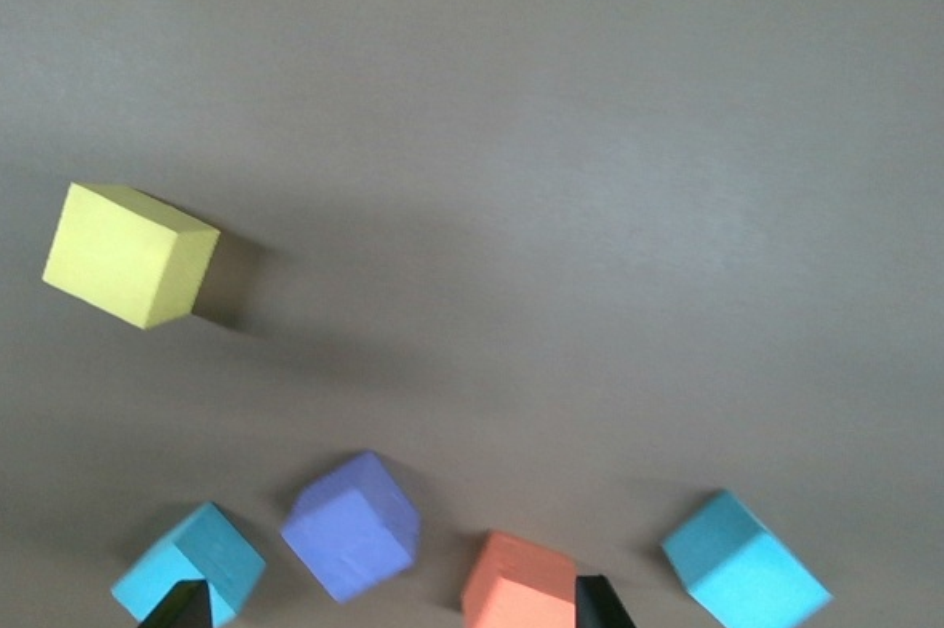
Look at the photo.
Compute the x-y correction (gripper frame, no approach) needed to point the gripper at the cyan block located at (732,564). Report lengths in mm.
right 190 mm and down 86 mm
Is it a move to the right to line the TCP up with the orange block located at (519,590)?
yes
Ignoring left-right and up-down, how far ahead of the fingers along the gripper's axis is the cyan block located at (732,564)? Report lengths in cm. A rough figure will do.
19 cm
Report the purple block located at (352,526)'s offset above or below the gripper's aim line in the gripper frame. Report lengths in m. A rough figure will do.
down 0.07 m
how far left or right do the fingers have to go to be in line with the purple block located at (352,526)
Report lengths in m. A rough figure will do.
left 0.04 m
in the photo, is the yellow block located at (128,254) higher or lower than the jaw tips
higher
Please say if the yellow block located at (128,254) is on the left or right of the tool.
left
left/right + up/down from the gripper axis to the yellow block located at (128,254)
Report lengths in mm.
left 158 mm and up 97 mm
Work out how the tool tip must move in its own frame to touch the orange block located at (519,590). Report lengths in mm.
right 64 mm, down 105 mm and forward 202 mm
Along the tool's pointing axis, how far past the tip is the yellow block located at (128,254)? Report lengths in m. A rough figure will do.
0.19 m
